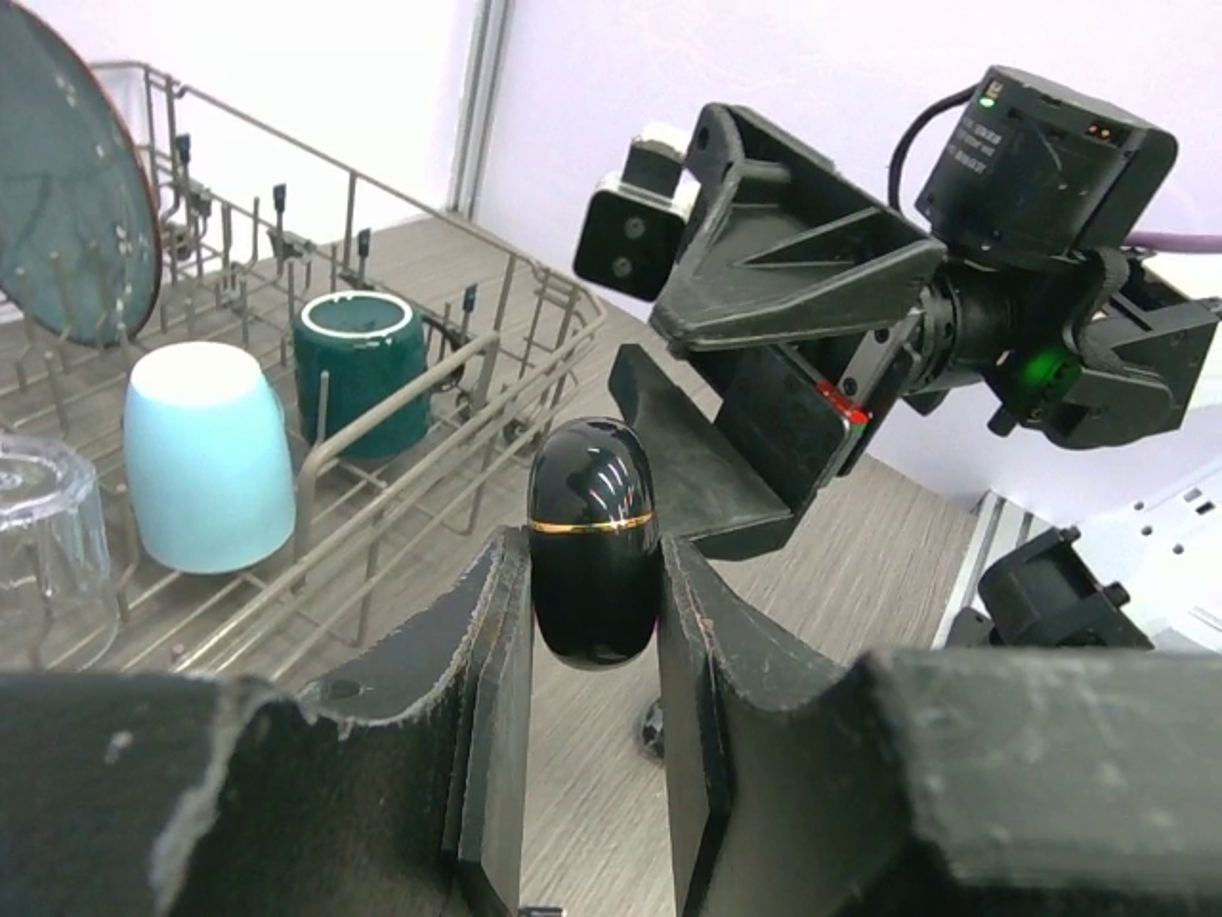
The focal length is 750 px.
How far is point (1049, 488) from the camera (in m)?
0.745
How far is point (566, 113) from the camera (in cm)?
85.3
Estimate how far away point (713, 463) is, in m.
0.253
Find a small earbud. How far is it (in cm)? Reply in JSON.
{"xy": [596, 554], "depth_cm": 12.3}
